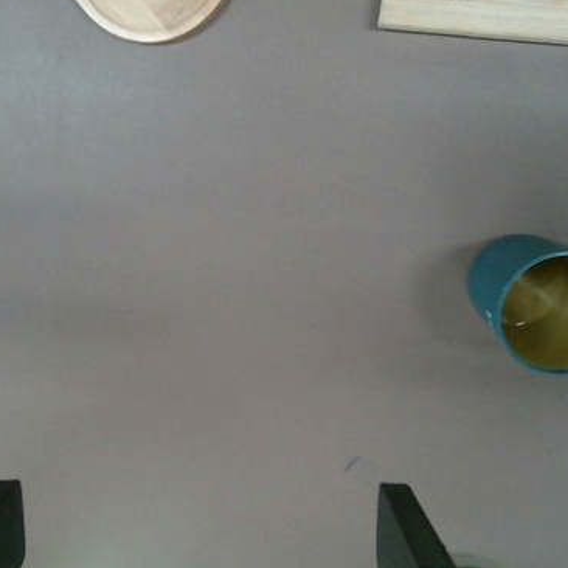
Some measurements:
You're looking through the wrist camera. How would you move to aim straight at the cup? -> Right by 25.2 centimetres and up by 2.4 centimetres.
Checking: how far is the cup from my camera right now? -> 45.8 centimetres.
